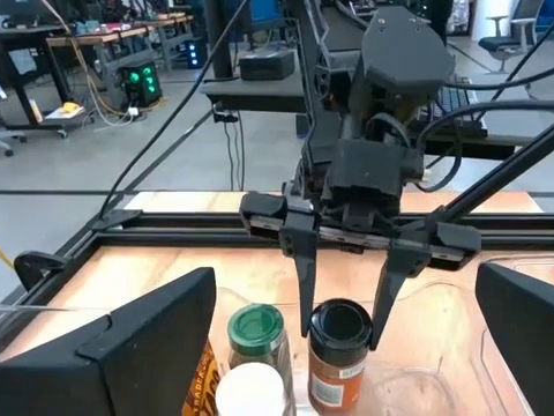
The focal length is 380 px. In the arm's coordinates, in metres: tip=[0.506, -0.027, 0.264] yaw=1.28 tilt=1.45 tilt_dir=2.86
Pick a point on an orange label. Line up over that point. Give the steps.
Orange label: at (347, 390)
Where the gripper would land: below the image
Offset right in the image ~ 0.011 m
Offset up in the image ~ 0.102 m
Image right, in the arm's axes = (cos(yaw), sin(yaw)) = (cos(1.28), sin(1.28)) = (0.287, 0.958)
Image up, in the arm's axes = (-sin(yaw), cos(yaw)) = (-0.958, 0.287)
Move = offset right * image right + offset up * image up = 0.011 * (0.287, 0.958) + 0.102 * (-0.958, 0.287) = (-0.095, 0.040) m
New position = tip + move = (0.506, -0.027) + (-0.095, 0.040) = (0.411, 0.013) m
Distance to move = sqrt((-0.095)**2 + 0.040**2) = 0.103 m
Lined up before the move (within 0.02 m)? 0.103 >= 0.02, so no
